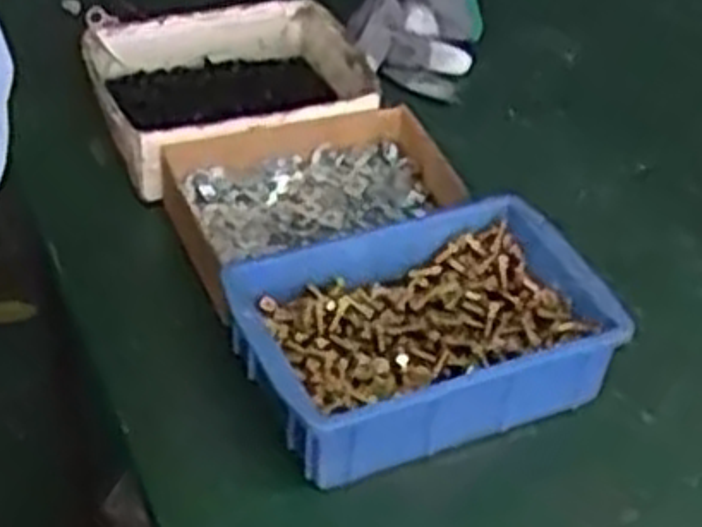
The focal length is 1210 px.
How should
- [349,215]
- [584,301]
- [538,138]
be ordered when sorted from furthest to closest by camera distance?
[538,138] → [349,215] → [584,301]

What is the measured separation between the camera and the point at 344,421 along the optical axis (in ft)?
1.983

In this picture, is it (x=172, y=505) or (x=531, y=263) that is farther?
(x=531, y=263)

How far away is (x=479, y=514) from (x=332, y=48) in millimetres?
396

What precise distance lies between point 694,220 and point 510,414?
26.7cm

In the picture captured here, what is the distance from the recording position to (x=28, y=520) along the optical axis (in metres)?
1.380

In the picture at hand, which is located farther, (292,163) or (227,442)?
(292,163)

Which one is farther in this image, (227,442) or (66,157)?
(66,157)

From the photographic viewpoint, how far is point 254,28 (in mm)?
904

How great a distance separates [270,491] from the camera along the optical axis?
63.7 centimetres

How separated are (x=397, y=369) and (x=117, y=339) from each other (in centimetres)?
17.0

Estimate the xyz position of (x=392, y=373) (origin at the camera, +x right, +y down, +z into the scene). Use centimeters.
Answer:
(2.3, 6.1, 66.5)

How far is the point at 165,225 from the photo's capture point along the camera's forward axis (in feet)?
2.597

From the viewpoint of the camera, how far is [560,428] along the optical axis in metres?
0.691

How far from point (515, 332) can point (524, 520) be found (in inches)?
4.37

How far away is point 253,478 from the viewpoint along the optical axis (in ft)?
2.108

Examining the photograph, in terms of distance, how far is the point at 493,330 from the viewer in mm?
699

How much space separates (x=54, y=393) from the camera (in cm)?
135.2

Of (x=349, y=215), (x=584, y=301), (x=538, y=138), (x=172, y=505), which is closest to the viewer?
(x=172, y=505)

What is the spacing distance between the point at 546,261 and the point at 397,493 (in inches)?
6.52

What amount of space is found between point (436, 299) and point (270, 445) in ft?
0.447

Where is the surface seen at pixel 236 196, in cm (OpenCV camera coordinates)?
(-7.5, -4.3, 78.8)

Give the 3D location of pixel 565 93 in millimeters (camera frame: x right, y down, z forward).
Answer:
(163, -129, 936)
